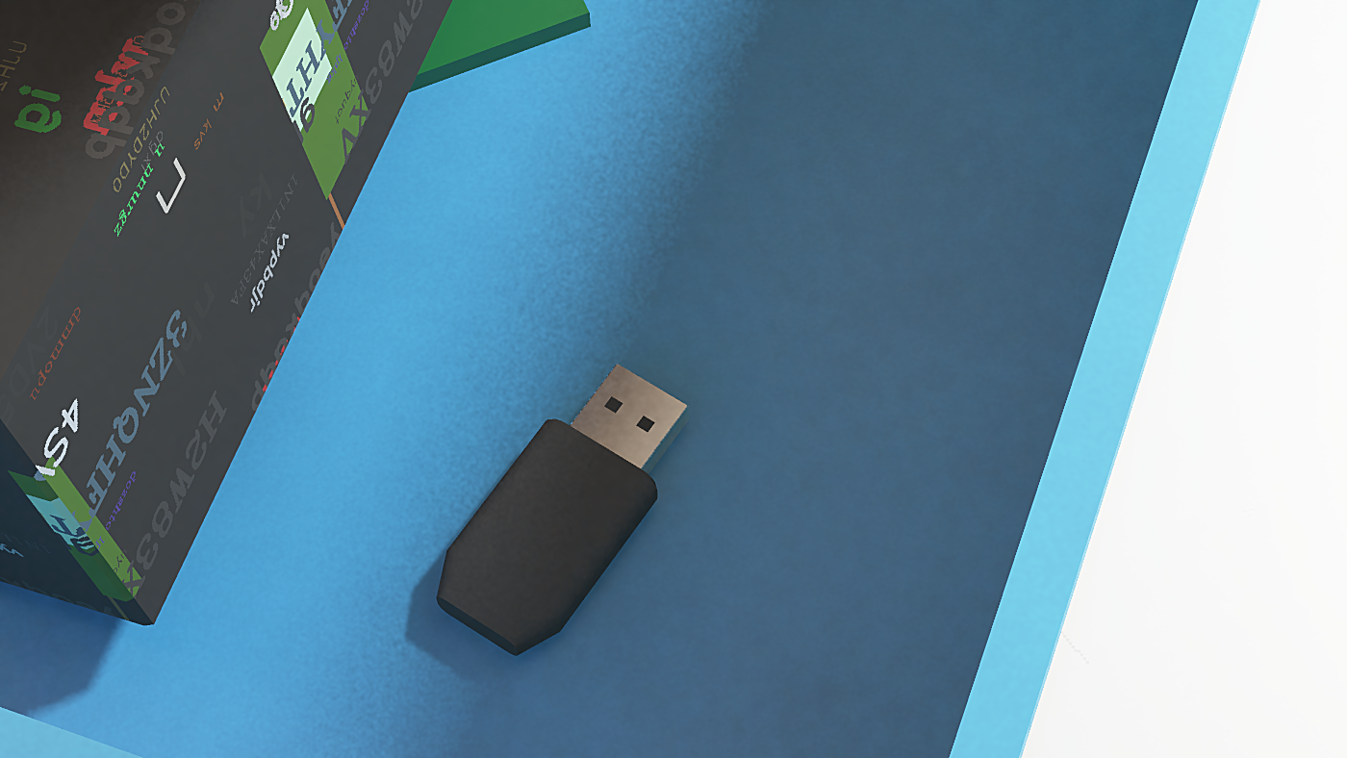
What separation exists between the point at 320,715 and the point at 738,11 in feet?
0.407

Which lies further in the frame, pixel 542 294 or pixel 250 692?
pixel 542 294

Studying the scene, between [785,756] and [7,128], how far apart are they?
0.414 ft

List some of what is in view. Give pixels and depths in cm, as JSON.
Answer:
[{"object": "USB stick", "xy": [560, 515], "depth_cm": 34.8}]

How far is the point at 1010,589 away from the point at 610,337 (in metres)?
0.150

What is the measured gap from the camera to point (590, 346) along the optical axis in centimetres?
36.8

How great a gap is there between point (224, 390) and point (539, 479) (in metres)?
0.043

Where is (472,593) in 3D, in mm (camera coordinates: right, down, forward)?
(-26, 28, 344)

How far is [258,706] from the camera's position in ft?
1.132

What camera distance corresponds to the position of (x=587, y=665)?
0.347m

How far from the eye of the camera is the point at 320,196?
356 millimetres

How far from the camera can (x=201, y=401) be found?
13.25 inches

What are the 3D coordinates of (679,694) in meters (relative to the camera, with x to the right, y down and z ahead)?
(0.001, 0.042, 0.344)

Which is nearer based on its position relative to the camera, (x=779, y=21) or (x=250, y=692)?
(x=250, y=692)

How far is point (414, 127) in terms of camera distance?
38.4cm

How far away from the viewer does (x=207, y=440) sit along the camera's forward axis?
0.341 m

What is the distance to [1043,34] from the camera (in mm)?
389

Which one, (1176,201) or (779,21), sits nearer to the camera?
(1176,201)
